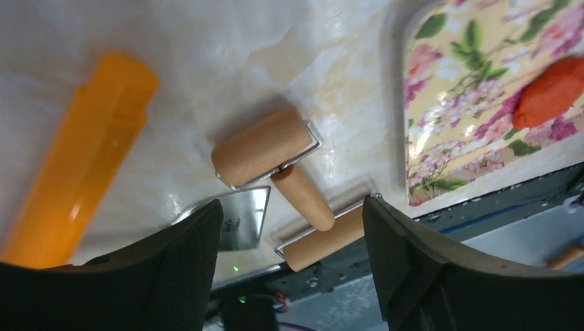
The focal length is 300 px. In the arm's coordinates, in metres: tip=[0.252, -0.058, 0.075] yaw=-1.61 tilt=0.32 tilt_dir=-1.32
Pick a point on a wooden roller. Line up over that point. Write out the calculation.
Wooden roller: at (293, 182)
Spot straight below the gripper: (276, 152)
Error right in the image: about 0.012 m
Error up in the image: about -0.038 m
Image right, in the arm's axes = (cos(yaw), sin(yaw)) = (cos(-1.61), sin(-1.61)) = (-0.039, -0.999)
Image up, in the arm's axes = (-sin(yaw), cos(yaw)) = (0.999, -0.039)
Move = error right * image right + error up * image up = 0.012 * (-0.039, -0.999) + (-0.038) * (0.999, -0.039) = (-0.038, -0.011) m
New position = tip + move = (0.252, -0.058) + (-0.038, -0.011) = (0.214, -0.069) m
Distance to move = sqrt((-0.038)^2 + (-0.011)^2) = 0.040 m
Lined up before moving (within 0.02 m)? 0.040 >= 0.02, so no
